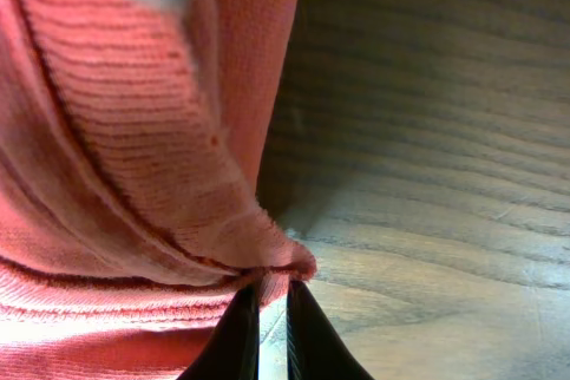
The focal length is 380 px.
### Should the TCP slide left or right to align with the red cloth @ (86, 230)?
left

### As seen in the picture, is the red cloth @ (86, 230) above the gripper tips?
yes

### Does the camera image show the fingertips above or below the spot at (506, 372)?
above

